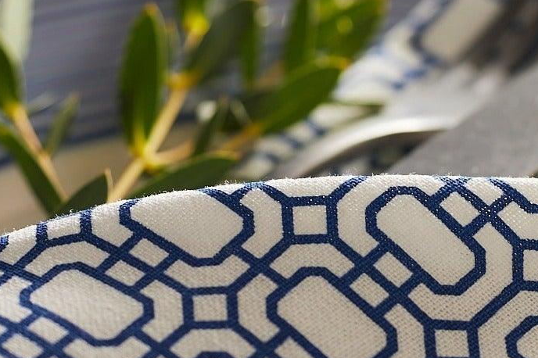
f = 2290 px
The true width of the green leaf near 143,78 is 0.008 m.
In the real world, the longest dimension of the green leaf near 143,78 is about 0.024 m.
